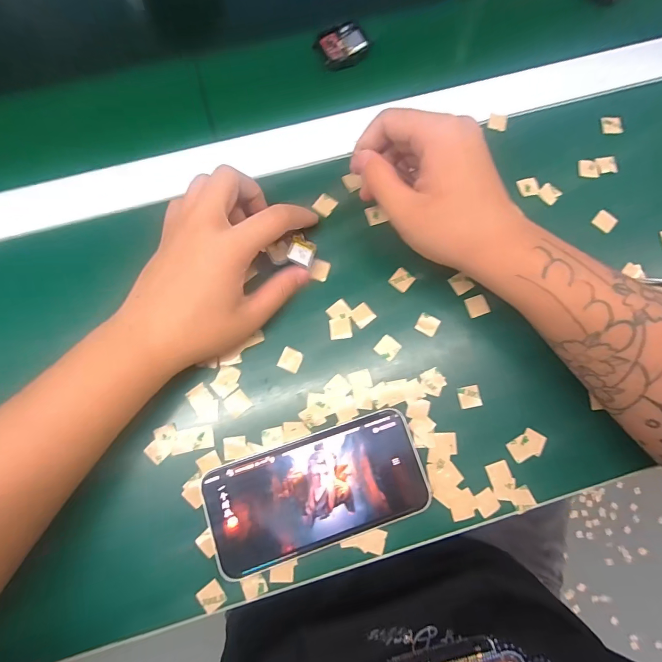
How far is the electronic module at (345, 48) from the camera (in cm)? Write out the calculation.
Edges: (322, 57), (364, 32)
True size across the line of sight ≈ 4.3 cm
Size in pixels = √((364 - 322)² + (57 - 32)²) = 49 px
Focal length ≈ 370 px
Depth = focal length · true size / size in pixels = 370 · 4.3 / 49 = 32.5 cm
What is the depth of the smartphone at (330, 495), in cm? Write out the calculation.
Edges: (211, 530), (418, 454)
True size across the line of sight ≈ 14.9 cm
Size in pixels = √((418 - 211)² + (530 - 454)²) = 221 px
Depth = focal length · true size / size in pixels = 370 · 14.9 / 221 = 24.9 cm
